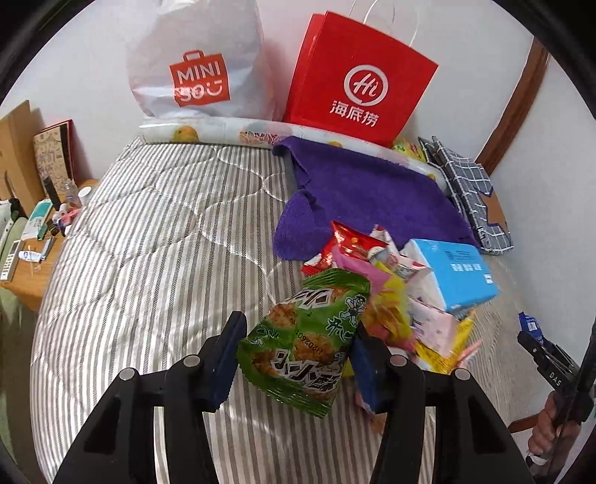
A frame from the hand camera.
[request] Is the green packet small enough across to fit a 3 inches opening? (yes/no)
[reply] yes
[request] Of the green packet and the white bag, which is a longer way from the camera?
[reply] the white bag
